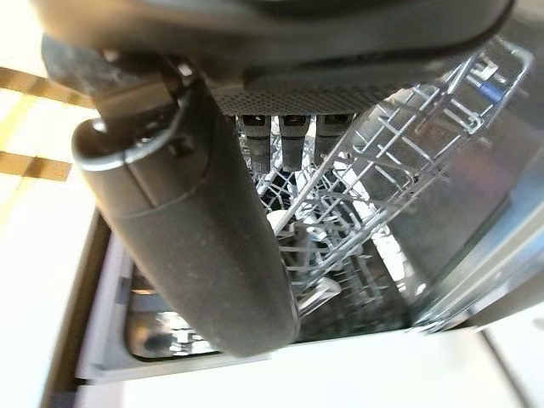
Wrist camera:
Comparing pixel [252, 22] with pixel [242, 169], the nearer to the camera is pixel [252, 22].
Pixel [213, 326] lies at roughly 7.7 cm from the camera.
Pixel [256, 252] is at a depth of 6.9 cm.
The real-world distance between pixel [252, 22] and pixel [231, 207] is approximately 3.6 cm.
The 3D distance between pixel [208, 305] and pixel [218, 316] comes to 0.6 cm.
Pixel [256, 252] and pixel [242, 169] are 2.2 cm apart.
